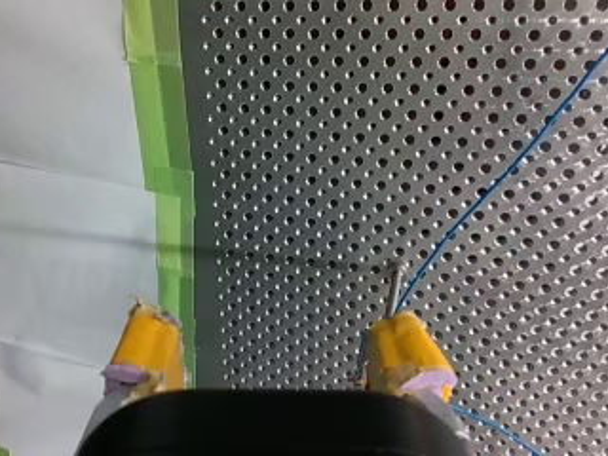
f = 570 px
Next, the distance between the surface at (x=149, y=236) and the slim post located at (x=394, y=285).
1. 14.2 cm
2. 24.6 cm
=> 2. 24.6 cm
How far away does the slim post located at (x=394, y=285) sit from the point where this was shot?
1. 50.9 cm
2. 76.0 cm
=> 1. 50.9 cm
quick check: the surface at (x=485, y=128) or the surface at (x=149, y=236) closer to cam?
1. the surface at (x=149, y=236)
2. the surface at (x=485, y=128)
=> 2. the surface at (x=485, y=128)
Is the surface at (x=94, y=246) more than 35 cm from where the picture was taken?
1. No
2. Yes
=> 2. Yes
